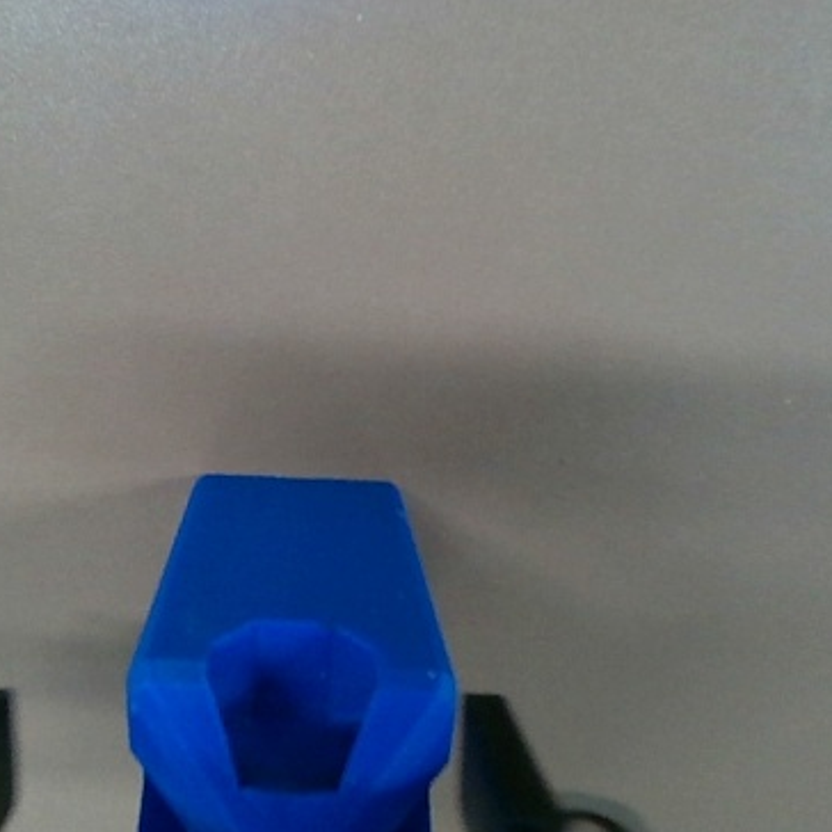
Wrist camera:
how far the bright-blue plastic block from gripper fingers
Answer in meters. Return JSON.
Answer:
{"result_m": 0.029}
